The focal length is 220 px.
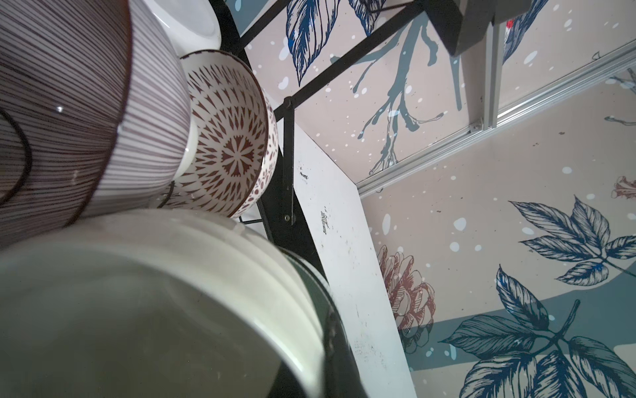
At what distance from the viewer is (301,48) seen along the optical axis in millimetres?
437

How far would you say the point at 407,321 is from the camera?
60.5 cm

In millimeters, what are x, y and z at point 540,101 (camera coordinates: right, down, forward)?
(595, -235, 591)

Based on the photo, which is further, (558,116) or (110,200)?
(558,116)

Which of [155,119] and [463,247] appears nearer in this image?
[155,119]

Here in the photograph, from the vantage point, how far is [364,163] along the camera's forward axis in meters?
0.735

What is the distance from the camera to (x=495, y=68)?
1.564ft

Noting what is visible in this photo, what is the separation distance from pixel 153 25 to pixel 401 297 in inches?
27.93

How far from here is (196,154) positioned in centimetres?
19.4

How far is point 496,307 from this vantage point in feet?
1.683

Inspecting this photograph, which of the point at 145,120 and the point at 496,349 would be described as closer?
the point at 145,120

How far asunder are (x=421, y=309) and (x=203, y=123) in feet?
2.134

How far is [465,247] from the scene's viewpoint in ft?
1.930

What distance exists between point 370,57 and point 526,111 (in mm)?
477

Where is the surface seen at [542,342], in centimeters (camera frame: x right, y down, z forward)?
(46.3, 28.1, 45.5)

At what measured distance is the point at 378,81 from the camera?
1.704 feet

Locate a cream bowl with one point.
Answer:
[172,275]

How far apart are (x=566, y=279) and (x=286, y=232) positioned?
617 millimetres
